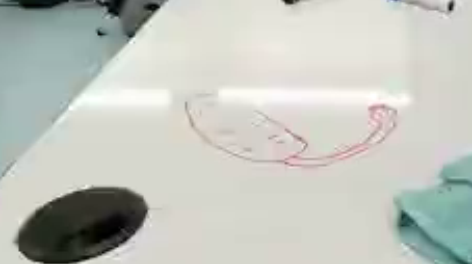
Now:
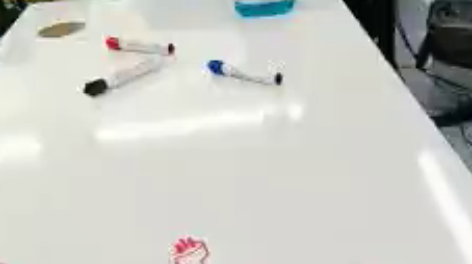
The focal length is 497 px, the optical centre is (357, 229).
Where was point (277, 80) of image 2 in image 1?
[449, 8]
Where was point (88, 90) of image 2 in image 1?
out of view
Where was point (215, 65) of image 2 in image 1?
out of view
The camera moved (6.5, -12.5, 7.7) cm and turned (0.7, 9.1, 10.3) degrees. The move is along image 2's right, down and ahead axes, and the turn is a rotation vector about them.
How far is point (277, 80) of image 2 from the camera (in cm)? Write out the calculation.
In image 1: (449, 8)
Lens distortion: small
Without the rotation = (449, 8) rotated by (-0.7, -9.1, -10.3) degrees = (330, 12)
Shift in y = 12 − 80 = -68 px
Pixels from centre = 12 − 229 = -217 px
Depth = (focal length × move down − pixels from centre × move ahead) / shift = (497 × (-12.5) − (-217) × 7.7) / (-68) = (-6212.5 − (-1670.9)) / (-68) = -4541.6 / (-68) = 66.8 cm
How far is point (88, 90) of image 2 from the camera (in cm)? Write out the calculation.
In image 1: out of view, so can't triangulate
Depth by eye ≈ 64.0 cm
